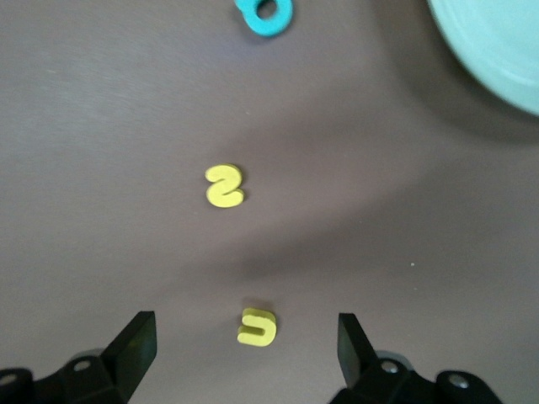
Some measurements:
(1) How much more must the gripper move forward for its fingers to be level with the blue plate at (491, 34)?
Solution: About 16 mm.
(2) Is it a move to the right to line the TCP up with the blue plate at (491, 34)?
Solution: Yes.
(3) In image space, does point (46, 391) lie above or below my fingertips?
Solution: Below.
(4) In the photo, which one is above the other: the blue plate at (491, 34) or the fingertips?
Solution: The blue plate at (491, 34).
